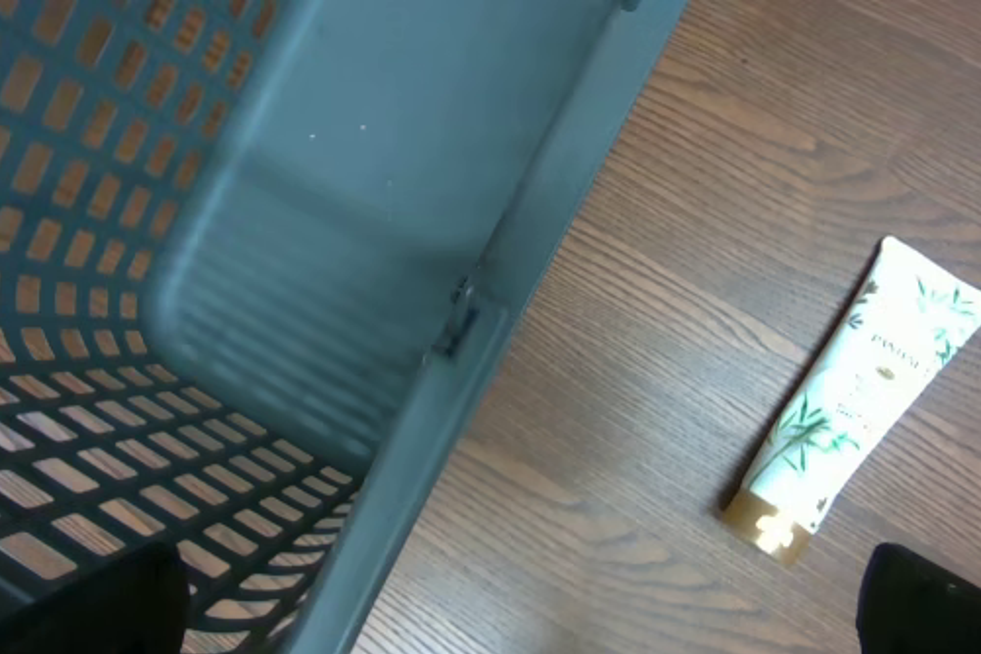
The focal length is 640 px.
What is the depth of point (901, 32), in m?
0.415
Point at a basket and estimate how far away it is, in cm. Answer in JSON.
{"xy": [233, 194], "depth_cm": 46.4}
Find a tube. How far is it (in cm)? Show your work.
Location: (917, 312)
Endpoints: (768, 551), (941, 269)
Span in pixels = √((941 − 768)² + (551 − 269)²) = 331 px
Actual span ≈ 21.1 cm
Depth = focal length × actual span ÷ span in pixels = 640 × 21.1 ÷ 331 = 40.8 cm
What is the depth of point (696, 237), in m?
0.426
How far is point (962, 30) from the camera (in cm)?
41.1
